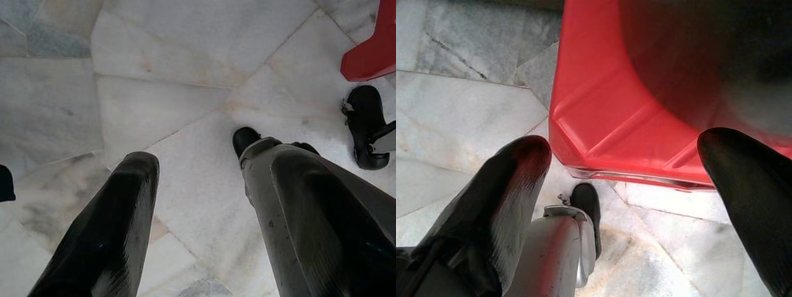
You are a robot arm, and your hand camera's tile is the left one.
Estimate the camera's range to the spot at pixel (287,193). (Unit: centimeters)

Roughly 8.7 centimeters from the viewpoint.

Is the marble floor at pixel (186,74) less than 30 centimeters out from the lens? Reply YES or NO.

NO

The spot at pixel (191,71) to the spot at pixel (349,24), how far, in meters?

It's about 0.367 meters.

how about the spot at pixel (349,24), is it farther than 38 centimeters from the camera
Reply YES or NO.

YES

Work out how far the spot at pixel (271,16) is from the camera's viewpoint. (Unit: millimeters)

Somewhere near 569 millimeters.

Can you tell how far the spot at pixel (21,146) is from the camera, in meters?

I'd say 0.655 meters.

